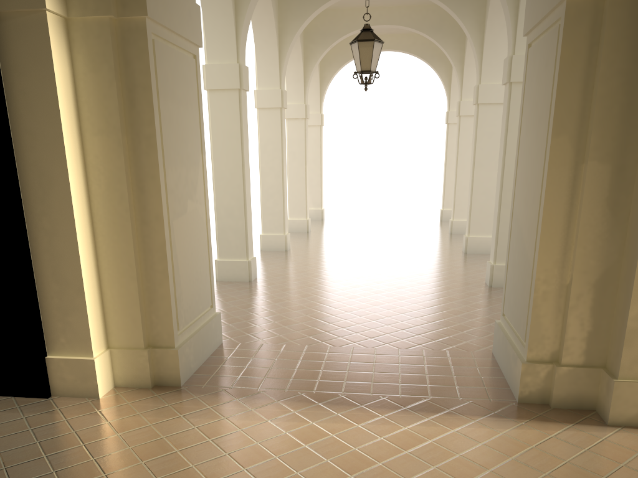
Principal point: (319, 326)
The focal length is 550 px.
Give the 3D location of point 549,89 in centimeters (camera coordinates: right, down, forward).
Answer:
(205, -210, 484)

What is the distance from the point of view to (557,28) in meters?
4.65

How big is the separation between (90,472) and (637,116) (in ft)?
17.4

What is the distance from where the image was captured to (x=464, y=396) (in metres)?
5.60

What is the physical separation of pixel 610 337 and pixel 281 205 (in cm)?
1039

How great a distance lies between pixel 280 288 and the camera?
10332 millimetres

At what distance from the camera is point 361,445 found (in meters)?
4.66

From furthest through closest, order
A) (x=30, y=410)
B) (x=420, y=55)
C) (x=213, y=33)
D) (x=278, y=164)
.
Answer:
(x=420, y=55), (x=278, y=164), (x=213, y=33), (x=30, y=410)

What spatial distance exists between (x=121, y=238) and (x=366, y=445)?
3132mm

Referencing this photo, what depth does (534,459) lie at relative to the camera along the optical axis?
14.5 ft

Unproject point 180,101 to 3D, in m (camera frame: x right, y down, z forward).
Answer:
(-1.46, -2.37, 5.76)

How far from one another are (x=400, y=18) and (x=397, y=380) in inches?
551

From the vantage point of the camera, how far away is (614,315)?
5.01 metres

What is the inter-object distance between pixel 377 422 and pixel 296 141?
1416cm

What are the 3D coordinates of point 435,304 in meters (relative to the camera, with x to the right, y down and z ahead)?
(1.95, -0.37, 9.15)

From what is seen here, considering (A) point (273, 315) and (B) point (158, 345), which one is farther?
(A) point (273, 315)

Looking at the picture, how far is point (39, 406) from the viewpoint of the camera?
5447 mm

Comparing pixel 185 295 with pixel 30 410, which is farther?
pixel 185 295

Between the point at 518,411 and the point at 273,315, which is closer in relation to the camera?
the point at 518,411

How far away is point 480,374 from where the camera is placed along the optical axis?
616 centimetres

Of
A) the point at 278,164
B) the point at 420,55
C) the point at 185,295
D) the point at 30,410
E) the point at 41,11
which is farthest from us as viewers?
the point at 420,55

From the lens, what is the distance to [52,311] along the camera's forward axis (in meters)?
5.44

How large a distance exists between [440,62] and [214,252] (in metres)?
11.7
